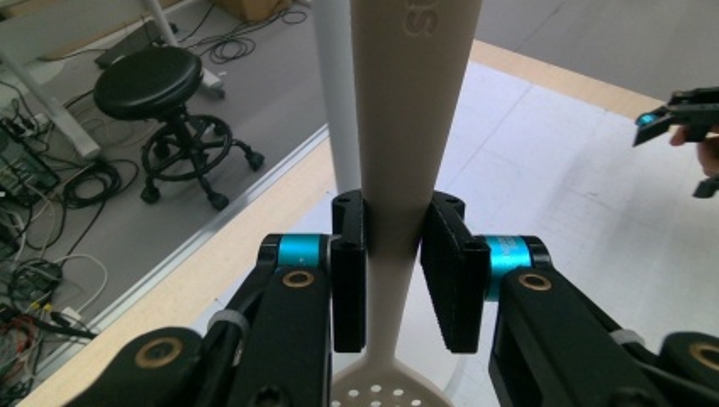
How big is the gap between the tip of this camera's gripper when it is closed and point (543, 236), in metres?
0.413

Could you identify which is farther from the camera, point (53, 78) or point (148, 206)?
point (53, 78)

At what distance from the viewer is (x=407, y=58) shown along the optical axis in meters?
0.067

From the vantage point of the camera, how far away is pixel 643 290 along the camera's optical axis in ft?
1.358

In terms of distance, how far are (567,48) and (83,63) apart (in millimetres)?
2538

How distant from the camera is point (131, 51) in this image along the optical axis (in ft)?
6.598

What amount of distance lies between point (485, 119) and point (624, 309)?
32.9 centimetres

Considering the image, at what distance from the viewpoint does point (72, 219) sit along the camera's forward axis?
1370mm

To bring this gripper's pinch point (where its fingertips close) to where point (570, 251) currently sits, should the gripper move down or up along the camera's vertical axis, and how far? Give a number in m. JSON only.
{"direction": "down", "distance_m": 0.051}

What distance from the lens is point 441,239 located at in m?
0.089

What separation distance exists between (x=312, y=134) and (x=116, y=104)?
2.305 ft

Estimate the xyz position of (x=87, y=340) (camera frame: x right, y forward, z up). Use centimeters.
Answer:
(-81.7, 109.4, -40.9)

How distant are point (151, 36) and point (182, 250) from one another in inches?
58.03

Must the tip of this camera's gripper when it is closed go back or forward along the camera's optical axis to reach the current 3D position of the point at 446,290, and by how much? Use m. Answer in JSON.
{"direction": "back", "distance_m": 0.028}

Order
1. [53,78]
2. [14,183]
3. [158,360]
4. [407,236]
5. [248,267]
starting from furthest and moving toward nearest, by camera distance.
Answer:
1. [53,78]
2. [14,183]
3. [248,267]
4. [407,236]
5. [158,360]

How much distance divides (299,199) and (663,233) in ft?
1.549

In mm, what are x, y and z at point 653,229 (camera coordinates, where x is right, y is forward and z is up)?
(370, 460, -33)

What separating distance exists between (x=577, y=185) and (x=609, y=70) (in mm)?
1530

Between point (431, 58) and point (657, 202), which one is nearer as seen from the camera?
point (431, 58)

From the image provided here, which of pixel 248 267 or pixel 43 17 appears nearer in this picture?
pixel 248 267

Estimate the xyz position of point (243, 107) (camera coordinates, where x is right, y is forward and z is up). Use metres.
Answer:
(-0.525, 1.658, 0.433)

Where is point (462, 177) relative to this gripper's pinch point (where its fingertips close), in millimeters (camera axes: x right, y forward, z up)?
(136, 411, 45)

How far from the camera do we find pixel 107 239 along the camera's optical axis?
131.0 centimetres

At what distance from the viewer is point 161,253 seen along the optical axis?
49.96 inches

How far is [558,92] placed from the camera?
24.56 inches

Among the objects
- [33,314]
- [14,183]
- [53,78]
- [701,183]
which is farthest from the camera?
[53,78]

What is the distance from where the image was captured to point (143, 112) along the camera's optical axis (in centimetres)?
102.5
